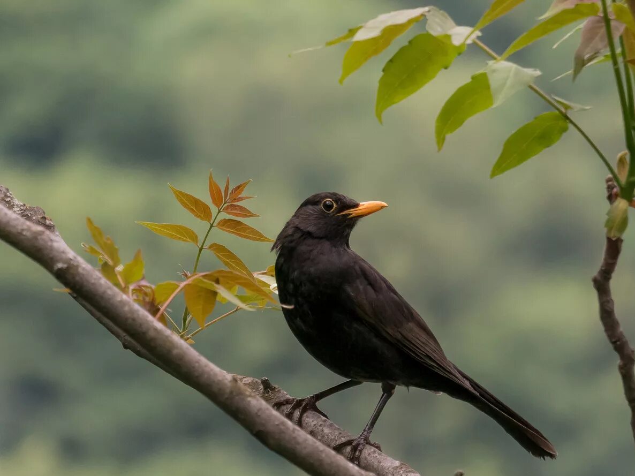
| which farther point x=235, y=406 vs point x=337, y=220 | point x=337, y=220 |
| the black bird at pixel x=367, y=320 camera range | 30.5 inches |
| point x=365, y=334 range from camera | 30.4 inches |
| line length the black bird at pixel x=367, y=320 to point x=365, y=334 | 0.4 inches |
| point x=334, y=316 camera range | 30.3 inches |
